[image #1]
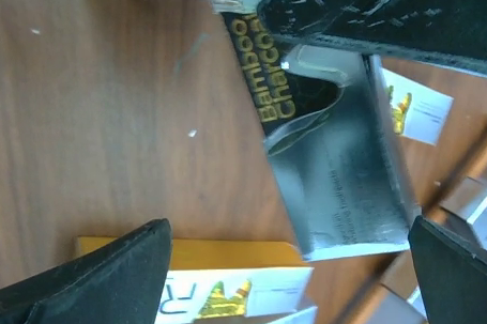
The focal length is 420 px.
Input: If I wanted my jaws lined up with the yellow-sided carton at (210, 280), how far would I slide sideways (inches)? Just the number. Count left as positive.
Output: 2.3
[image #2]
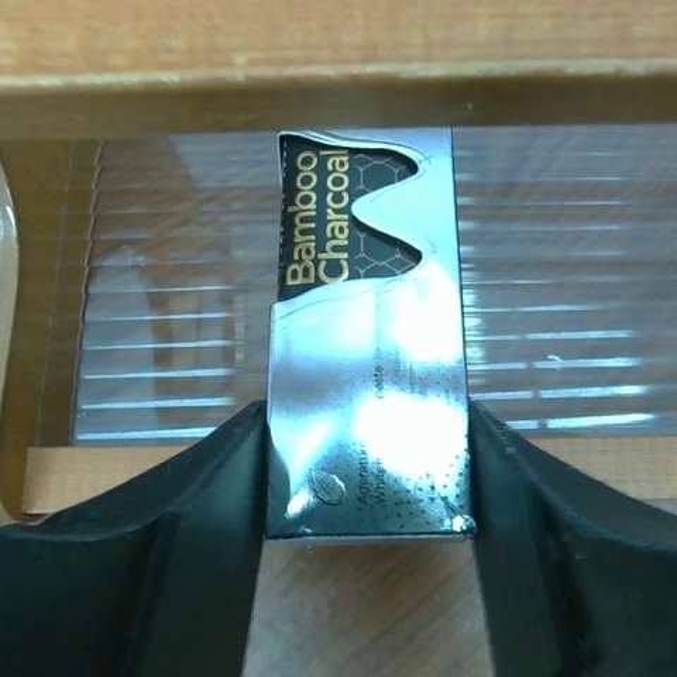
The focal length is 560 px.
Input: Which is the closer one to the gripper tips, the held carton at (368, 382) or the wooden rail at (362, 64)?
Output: held carton
